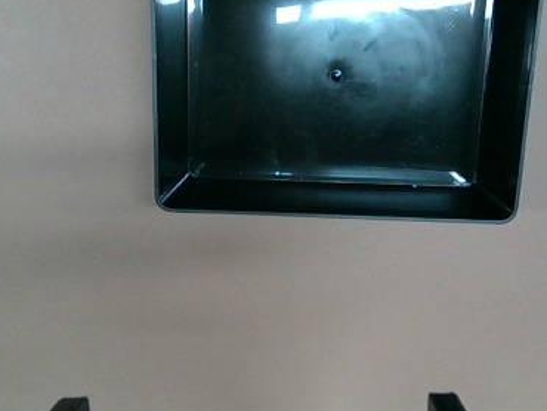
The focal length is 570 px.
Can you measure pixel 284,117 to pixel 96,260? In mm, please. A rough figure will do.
259mm
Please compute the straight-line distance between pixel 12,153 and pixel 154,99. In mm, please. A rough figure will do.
210mm
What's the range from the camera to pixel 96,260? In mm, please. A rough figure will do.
636mm
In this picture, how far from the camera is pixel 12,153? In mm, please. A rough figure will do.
611mm
